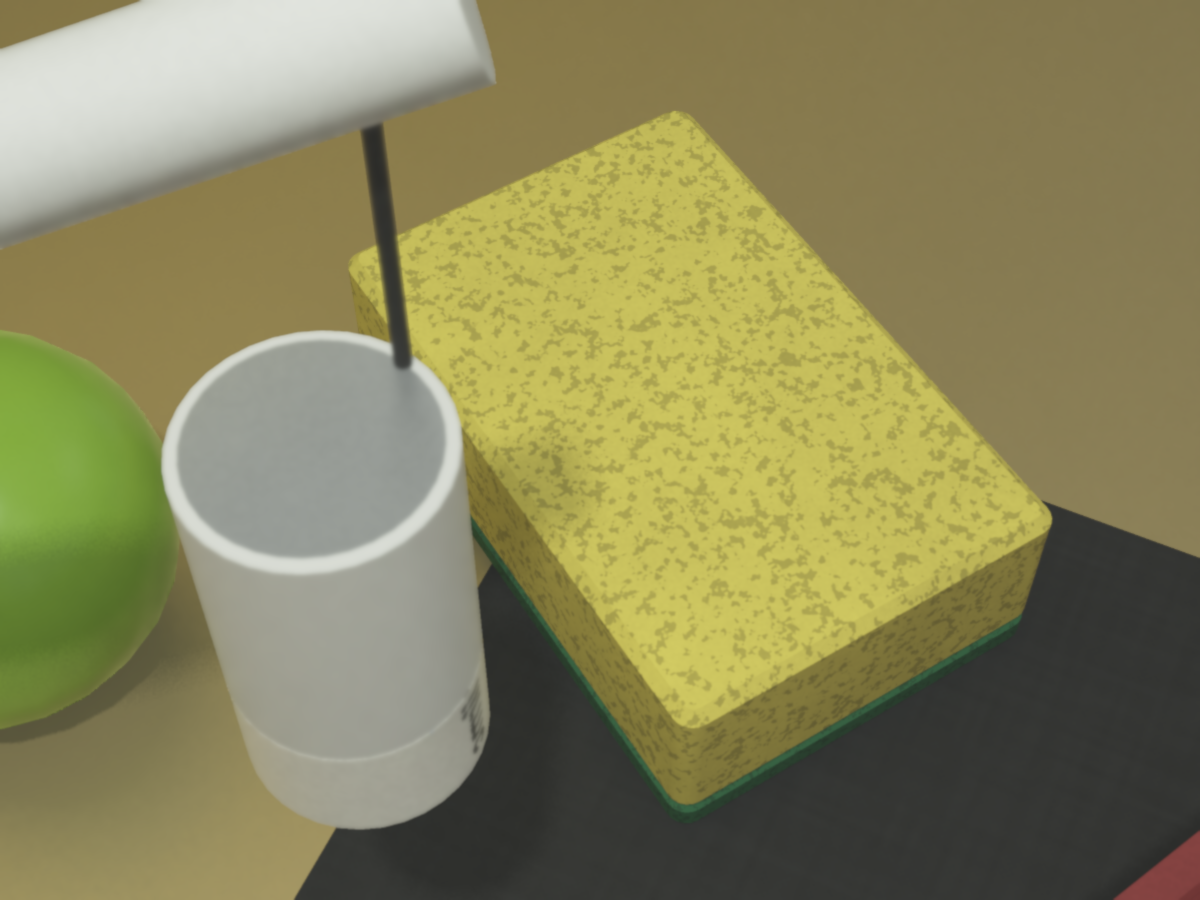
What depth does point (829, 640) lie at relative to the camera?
31.2 centimetres

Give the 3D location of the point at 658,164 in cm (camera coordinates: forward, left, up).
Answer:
(37.0, -1.1, 5.2)

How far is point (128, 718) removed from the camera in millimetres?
345

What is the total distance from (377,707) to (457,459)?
0.028 meters

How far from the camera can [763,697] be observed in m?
0.310

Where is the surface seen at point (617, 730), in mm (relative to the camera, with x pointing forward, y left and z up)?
(338, -3, -47)

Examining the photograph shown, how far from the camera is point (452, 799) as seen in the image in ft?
1.102

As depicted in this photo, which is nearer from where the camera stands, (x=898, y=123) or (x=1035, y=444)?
(x=1035, y=444)

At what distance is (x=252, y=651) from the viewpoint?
0.182 metres

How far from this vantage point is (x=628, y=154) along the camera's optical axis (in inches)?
14.64

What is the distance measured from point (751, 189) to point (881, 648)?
9.2 centimetres

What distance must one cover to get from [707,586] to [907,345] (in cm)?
9.6

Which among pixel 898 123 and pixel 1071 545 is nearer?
pixel 1071 545

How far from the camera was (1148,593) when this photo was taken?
35.9cm

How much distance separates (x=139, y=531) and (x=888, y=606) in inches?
4.64

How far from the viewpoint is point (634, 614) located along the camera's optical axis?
1.032 ft

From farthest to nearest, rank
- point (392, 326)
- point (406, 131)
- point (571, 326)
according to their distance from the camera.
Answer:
1. point (406, 131)
2. point (571, 326)
3. point (392, 326)
